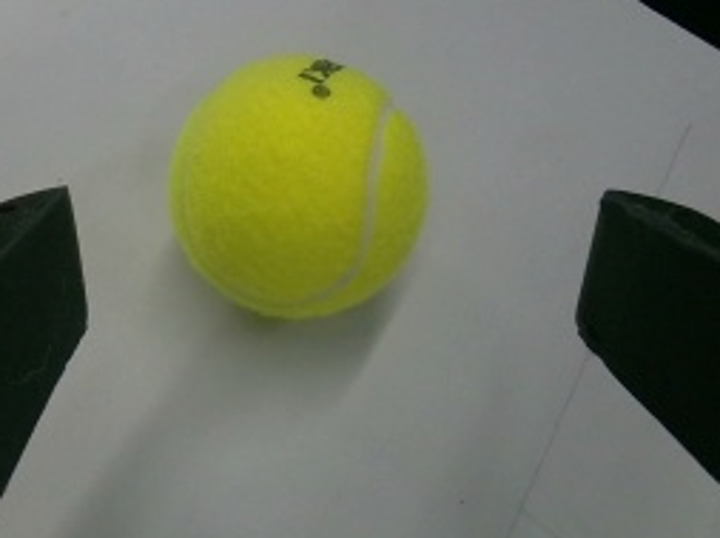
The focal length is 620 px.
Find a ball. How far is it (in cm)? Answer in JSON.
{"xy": [303, 189], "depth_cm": 13.3}
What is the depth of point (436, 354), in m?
0.19
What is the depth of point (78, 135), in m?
0.20
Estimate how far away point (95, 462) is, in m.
0.15
